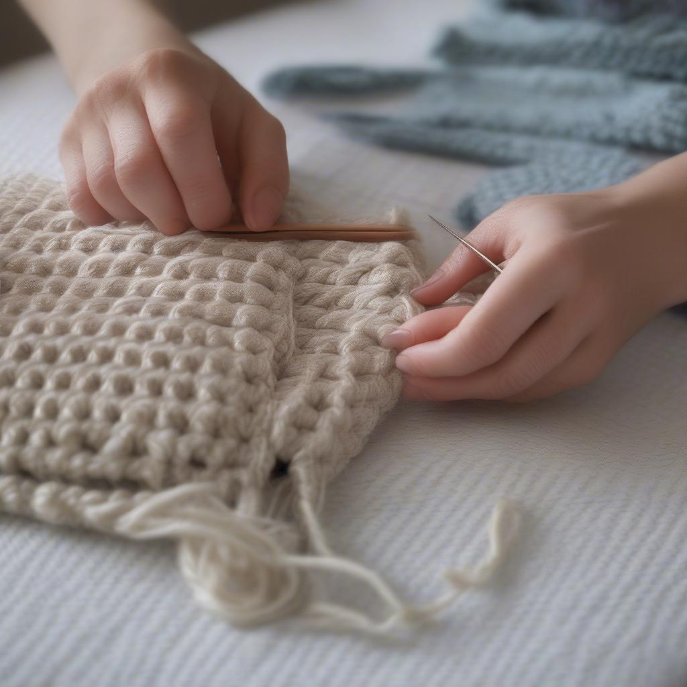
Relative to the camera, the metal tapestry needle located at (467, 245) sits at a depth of forty-seven centimetres.
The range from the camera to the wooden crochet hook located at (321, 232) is forty-eight centimetres.
